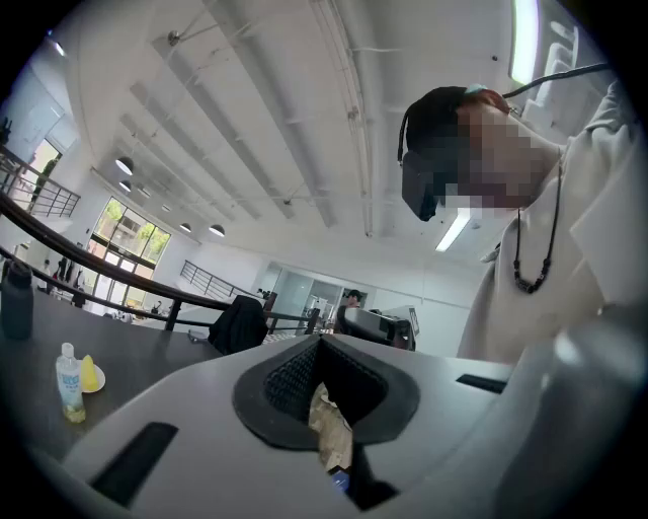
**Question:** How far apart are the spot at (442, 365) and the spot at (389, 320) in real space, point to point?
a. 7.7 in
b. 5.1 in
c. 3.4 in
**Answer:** a

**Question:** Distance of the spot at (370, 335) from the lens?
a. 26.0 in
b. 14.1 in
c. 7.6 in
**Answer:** c

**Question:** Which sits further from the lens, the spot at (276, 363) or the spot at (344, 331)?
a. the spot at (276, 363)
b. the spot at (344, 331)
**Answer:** b

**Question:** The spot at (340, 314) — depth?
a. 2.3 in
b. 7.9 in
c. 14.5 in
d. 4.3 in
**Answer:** b

